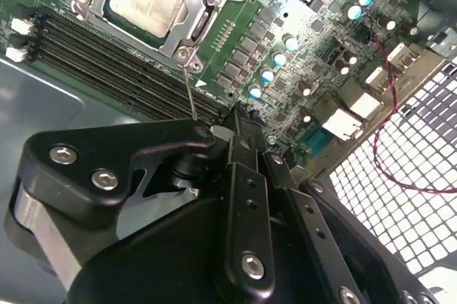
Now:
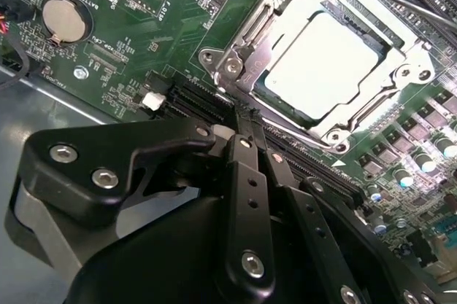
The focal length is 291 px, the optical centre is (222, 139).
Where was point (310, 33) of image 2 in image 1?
out of view
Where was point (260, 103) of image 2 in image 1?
[114, 27]
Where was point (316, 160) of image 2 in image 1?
[181, 81]
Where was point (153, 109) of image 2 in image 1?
[23, 34]
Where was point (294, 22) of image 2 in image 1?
out of view
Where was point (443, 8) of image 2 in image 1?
out of view
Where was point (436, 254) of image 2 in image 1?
[299, 163]
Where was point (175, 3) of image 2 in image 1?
out of view
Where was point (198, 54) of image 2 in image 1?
out of view
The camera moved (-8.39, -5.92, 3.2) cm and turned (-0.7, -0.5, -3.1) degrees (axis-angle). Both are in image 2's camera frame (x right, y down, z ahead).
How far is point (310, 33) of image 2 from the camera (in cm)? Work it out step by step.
In image 1: out of view, so can't triangulate
Depth ≈ 12.9 cm
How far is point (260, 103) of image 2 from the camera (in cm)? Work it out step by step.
In image 1: (114, 27)
Lens distortion: small
Without the rotation = (114, 27) rotated by (0.7, 0.5, 3.1) degrees = (123, 18)
Disparity in x = 123 − 260 = -137 px
Pixels from centre = 123 − 222 = -99 px
Depth = (focal length × move right − pixels from centre × move ahead) ÷ disparity = (291 × (-8.39) − (-99) × 3.2) ÷ (-137) = (-2441.49 − (-316.8)) ÷ (-137) = -2124.69 ÷ (-137) = 15.5 cm
